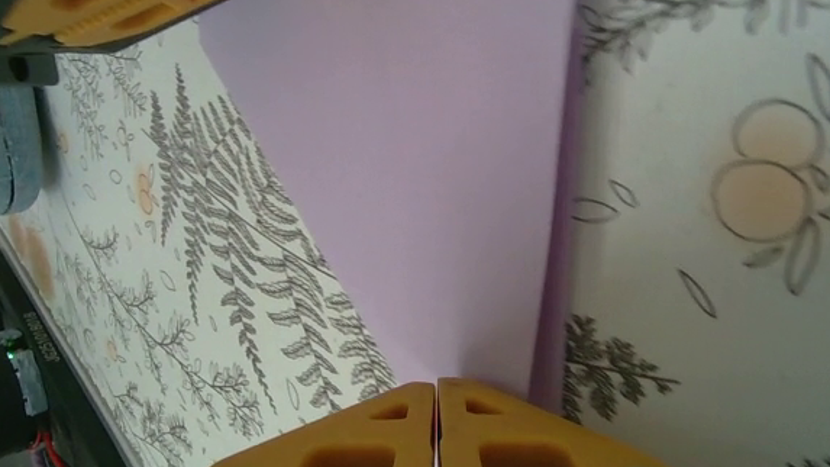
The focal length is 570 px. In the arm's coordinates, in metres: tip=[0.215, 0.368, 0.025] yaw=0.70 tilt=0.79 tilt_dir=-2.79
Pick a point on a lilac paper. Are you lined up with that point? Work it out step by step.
Lilac paper: at (432, 129)
Going straight down, the gripper lands at: (473, 386)
Error right in the image ≈ -0.009 m
Error up in the image ≈ 0.044 m
Image right, in the arm's axes = (cos(yaw), sin(yaw)) = (cos(0.70), sin(0.70)) = (0.765, 0.644)
Image up, in the arm's axes = (-sin(yaw), cos(yaw)) = (-0.644, 0.765)
Move = error right × image right + error up × image up = -0.009 × (0.765, 0.644) + 0.044 × (-0.644, 0.765) = (-0.035, 0.028) m
Target = tip + move = (0.215, 0.368) + (-0.035, 0.028) = (0.180, 0.396) m
Distance to move = √((-0.035)² + 0.028²) = 0.045 m
Lined up (within 0.02 m)? 0.045 ≥ 0.02, so no
